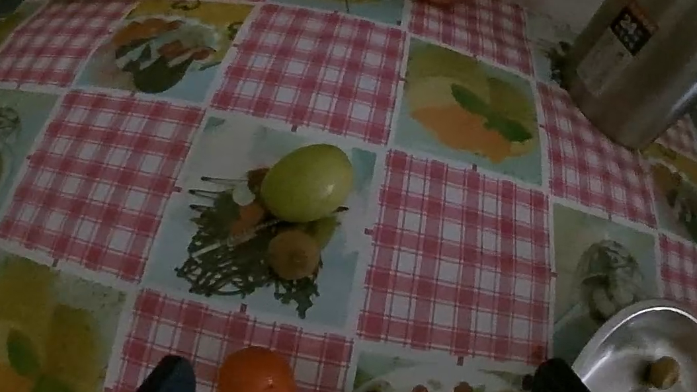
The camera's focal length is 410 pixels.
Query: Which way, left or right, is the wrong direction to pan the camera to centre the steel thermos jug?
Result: Left
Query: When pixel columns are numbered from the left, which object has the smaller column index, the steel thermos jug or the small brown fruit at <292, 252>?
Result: The small brown fruit
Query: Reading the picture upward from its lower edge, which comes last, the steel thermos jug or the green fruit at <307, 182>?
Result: The steel thermos jug
